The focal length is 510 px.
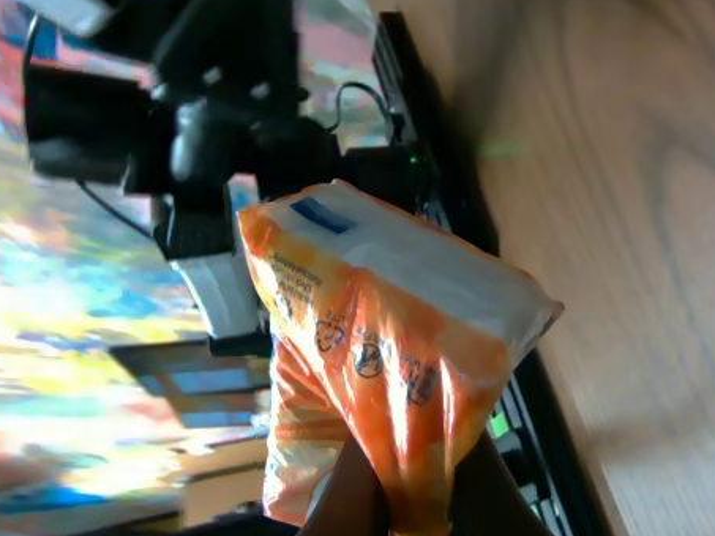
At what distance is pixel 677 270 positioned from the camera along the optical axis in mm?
213

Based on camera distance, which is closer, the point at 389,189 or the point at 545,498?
the point at 545,498

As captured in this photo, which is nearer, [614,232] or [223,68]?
[223,68]

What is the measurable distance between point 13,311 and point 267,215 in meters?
1.728

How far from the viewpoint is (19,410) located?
6.939ft

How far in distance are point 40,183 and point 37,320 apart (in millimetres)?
644

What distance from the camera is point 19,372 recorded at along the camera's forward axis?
1862 millimetres

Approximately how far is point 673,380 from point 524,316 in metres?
0.192

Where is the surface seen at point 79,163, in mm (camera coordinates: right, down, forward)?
(-167, -64, 324)

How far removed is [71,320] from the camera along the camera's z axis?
1660 mm

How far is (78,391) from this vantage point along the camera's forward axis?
208.5 cm

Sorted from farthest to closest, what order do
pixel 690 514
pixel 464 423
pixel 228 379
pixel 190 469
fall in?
pixel 190 469 > pixel 228 379 > pixel 690 514 > pixel 464 423

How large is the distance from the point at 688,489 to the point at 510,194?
0.666 feet

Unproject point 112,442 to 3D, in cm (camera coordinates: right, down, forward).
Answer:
(-123.4, 88.7, 271.7)

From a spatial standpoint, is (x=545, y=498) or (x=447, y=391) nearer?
(x=447, y=391)

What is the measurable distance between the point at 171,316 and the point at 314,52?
1.116 meters

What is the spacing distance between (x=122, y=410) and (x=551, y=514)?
2.405m

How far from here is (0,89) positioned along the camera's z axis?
3.047 feet

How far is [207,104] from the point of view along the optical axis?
237 millimetres

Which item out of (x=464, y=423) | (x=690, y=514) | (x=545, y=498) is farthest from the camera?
(x=545, y=498)

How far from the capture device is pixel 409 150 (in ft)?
1.395

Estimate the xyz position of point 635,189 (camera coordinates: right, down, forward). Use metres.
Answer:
(0.133, -0.037, 0.233)

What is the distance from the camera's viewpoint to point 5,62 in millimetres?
888
